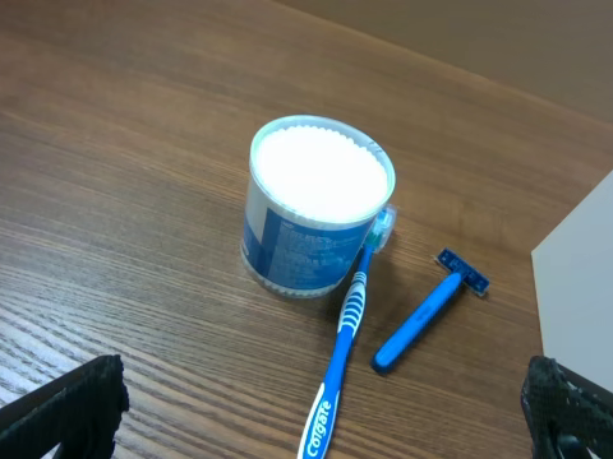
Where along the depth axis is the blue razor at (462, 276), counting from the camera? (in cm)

29.8 centimeters

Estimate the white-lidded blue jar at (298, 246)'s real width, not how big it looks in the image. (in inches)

2.8 inches

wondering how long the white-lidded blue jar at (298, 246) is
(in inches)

4.3 inches

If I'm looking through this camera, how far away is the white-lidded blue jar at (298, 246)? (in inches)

8.8 inches

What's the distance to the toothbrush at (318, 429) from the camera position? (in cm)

21.1 centimeters

